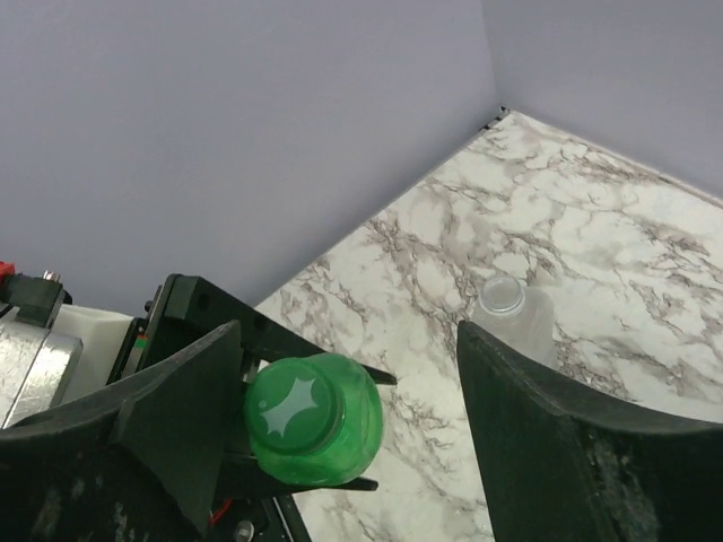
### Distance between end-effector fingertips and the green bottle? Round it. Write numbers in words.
One inch.

